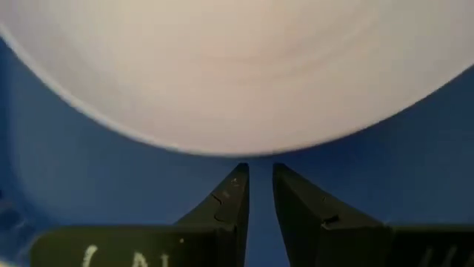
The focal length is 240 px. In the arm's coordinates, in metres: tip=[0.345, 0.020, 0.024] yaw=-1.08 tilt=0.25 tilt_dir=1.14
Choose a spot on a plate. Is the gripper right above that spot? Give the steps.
Plate: at (275, 53)
Spot straight below the gripper: (265, 159)
Error right in the picture ≈ 0.006 m
Error up in the picture ≈ 0.058 m
Picture right, in the arm's axes = (cos(yaw), sin(yaw)) = (cos(-1.08), sin(-1.08)) = (0.471, -0.882)
Picture up, in the arm's axes = (-sin(yaw), cos(yaw)) = (0.882, 0.471)
Move = error right × picture right + error up × picture up = 0.006 × (0.471, -0.882) + 0.058 × (0.882, 0.471) = (0.054, 0.022) m
Goal = tip + move = (0.345, 0.020) + (0.054, 0.022) = (0.399, 0.042) m
Distance to move = √(0.054² + 0.022²) = 0.058 m
Lined up (within 0.02 m)? 0.058 ≥ 0.02, so no
